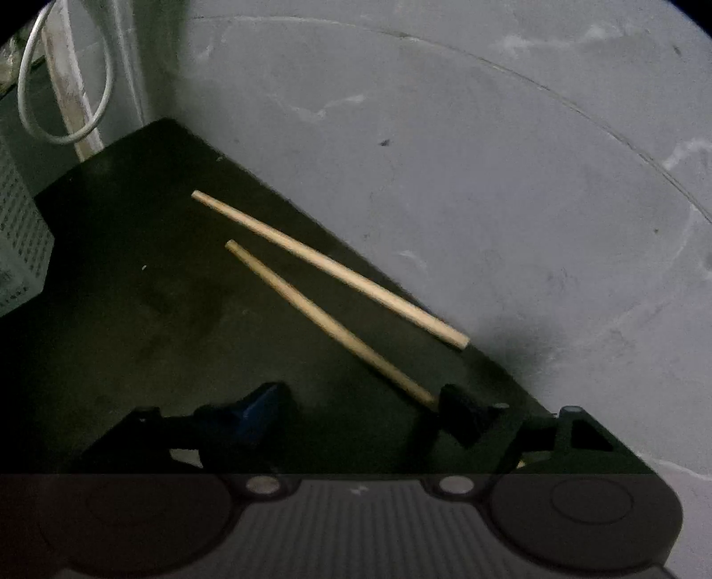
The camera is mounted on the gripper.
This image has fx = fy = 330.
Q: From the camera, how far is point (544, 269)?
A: 13.7cm
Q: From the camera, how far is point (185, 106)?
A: 29.5cm
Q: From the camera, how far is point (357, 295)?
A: 19.6cm
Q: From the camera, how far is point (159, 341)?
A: 16.7cm
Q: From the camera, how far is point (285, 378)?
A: 16.5cm
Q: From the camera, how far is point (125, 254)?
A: 19.8cm
